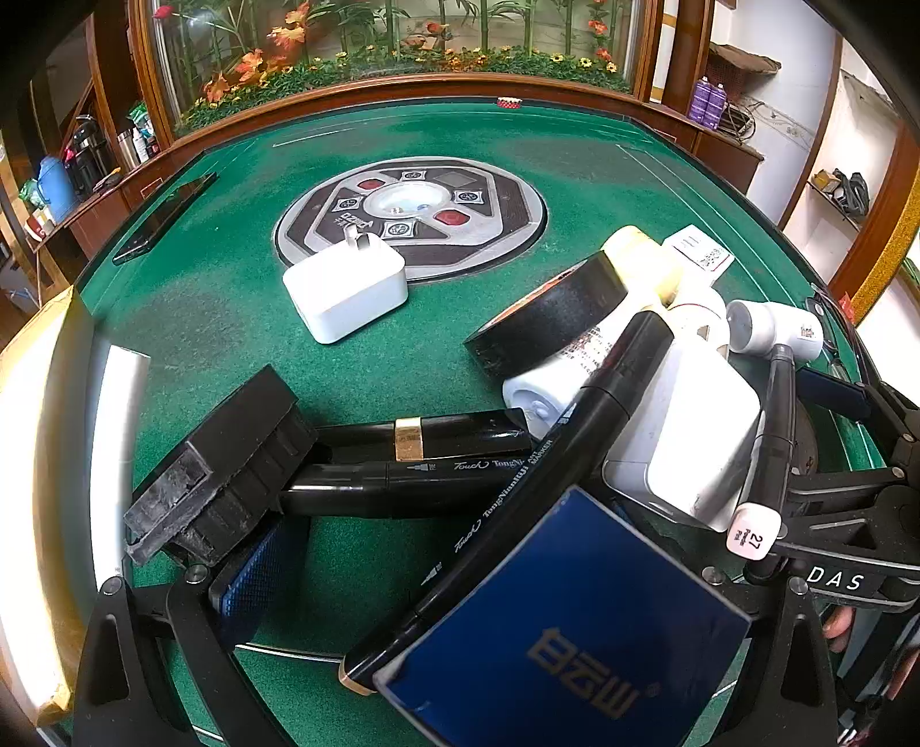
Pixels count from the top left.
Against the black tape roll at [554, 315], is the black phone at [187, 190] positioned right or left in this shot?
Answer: left
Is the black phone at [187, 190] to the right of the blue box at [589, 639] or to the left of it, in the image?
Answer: left
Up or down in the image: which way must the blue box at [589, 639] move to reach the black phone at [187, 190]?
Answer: up
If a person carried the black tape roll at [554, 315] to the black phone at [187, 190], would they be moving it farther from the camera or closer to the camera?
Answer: farther
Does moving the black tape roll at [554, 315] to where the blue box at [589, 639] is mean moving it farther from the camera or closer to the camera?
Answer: closer
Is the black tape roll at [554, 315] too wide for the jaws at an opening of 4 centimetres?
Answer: no
